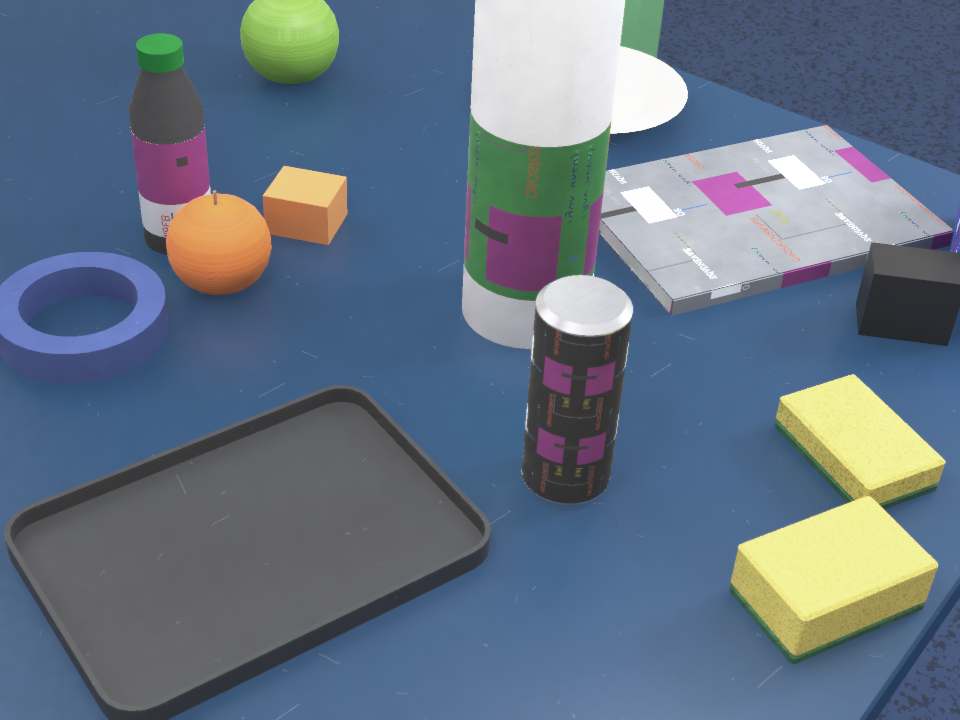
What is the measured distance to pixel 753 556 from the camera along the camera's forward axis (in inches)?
30.75

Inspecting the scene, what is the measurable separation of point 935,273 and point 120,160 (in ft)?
2.005

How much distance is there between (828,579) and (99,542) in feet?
1.310

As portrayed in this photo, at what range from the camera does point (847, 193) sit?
3.653 feet

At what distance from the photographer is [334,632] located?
2.528ft

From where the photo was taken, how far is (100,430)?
2.923 feet

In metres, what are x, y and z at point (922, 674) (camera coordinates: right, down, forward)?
(0.467, 0.332, 1.538)

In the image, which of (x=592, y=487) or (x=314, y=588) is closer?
(x=314, y=588)

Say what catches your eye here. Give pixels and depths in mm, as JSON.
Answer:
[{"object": "sponge", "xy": [831, 578], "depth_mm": 771}, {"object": "can", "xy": [575, 388], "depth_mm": 797}]

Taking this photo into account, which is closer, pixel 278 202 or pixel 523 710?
pixel 523 710

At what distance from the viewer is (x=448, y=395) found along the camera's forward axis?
930 millimetres

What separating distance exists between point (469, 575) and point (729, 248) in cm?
36.1

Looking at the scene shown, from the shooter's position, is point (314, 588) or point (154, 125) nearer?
point (314, 588)

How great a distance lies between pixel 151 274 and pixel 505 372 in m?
0.247

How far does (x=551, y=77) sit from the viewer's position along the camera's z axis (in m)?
0.844

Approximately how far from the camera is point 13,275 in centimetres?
96.9

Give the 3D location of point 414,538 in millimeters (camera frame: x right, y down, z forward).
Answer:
(-37, 101, 828)

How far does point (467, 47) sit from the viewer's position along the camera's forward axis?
4.271ft
